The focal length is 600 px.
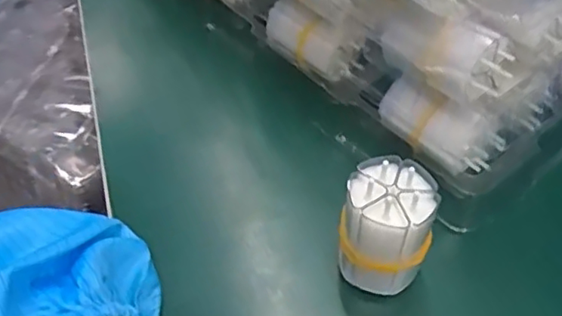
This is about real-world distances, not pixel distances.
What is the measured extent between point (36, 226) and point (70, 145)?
435 millimetres

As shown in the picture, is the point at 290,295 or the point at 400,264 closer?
the point at 400,264

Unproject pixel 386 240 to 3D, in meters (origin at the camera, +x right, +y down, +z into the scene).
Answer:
(0.044, 0.035, 0.252)

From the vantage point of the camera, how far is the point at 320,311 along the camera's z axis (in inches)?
11.57

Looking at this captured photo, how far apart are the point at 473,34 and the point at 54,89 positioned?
58.0 centimetres

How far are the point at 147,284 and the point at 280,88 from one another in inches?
6.35

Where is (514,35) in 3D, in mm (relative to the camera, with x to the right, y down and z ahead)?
(118, -62, 303)

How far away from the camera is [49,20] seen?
0.852 m

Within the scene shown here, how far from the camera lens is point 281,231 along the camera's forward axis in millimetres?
316

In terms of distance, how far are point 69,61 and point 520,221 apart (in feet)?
2.047

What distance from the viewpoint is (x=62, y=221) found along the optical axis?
27.6 centimetres

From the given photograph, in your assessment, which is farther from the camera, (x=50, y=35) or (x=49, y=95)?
(x=50, y=35)

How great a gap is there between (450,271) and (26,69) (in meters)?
0.641

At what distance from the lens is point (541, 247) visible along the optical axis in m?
0.316

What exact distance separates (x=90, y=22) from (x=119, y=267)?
0.256 m

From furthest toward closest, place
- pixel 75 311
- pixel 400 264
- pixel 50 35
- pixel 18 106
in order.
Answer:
pixel 50 35 → pixel 18 106 → pixel 400 264 → pixel 75 311

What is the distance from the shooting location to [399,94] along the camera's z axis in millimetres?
332

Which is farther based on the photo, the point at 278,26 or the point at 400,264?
the point at 278,26

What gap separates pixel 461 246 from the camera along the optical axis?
0.313m

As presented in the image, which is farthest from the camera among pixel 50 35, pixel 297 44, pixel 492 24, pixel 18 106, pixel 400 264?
pixel 50 35

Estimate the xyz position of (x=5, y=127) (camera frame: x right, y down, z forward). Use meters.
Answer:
(-0.321, -0.036, 0.695)

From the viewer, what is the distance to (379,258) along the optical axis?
0.264 m

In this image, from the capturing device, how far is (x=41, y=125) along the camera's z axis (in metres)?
0.698
